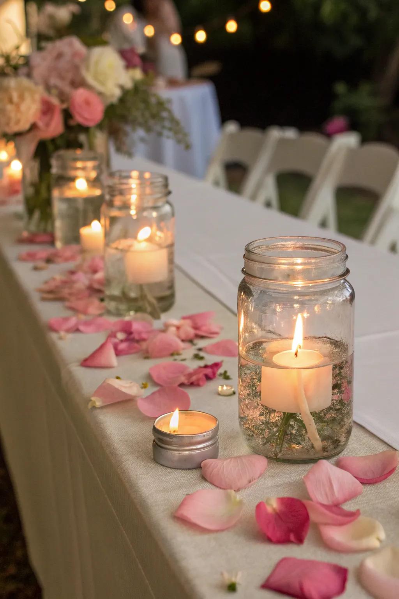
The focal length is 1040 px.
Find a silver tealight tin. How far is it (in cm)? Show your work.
Location: (186, 441)
Endpoints: (152, 451), (218, 430)
Apparent size = sqrt((218 - 152)^2 + (451 - 430)^2) = 69 px
True size ≈ 4.1 cm
Distance = focal length * true size / apparent size = 1040 * 4.1 / 69 = 61.8 cm
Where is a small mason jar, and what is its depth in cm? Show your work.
Location: (295, 348)
Endpoints: (295, 237), (295, 460)
Apparent size = 460 - 237 = 223 px
True size ≈ 13.5 cm
Distance = focal length * true size / apparent size = 1040 * 13.5 / 223 = 63.0 cm
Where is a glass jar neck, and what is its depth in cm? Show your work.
Location: (296, 260)
Endpoints: (244, 259), (345, 262)
Apparent size = sqrt((345 - 244)^2 + (262 - 259)^2) = 101 px
True size ≈ 6.1 cm
Distance = focal length * true size / apparent size = 1040 * 6.1 / 101 = 62.8 cm
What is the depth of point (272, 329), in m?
0.649
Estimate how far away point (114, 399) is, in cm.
70.3
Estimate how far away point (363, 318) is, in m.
0.881
